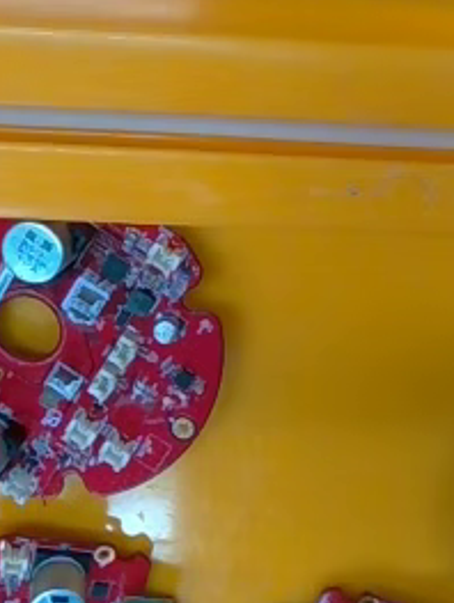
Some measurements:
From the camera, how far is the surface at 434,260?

9.6 inches

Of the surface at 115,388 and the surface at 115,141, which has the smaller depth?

the surface at 115,141

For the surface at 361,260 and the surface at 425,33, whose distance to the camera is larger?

the surface at 361,260

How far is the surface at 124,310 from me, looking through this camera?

9.5 inches

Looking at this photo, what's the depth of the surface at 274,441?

10.6 inches

